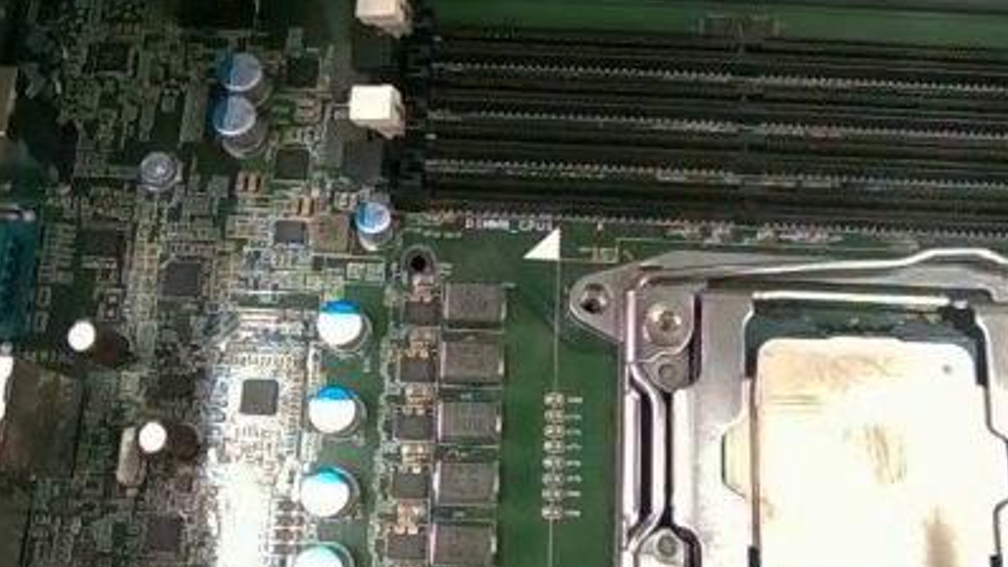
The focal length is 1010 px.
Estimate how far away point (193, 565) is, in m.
0.17
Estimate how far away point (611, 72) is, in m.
0.19
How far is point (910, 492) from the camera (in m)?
0.17
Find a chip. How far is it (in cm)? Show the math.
Pixel: (467, 360)
Opposite edges: (439, 361), (502, 361)
Size in pixels = 502 - 439 = 63 px
Physical size: about 1.1 cm
Distance = focal length * physical size / size in pixels = 1010 * 1.1 / 63 = 17.6 cm
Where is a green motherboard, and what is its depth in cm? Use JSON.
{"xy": [214, 267], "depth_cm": 18.4}
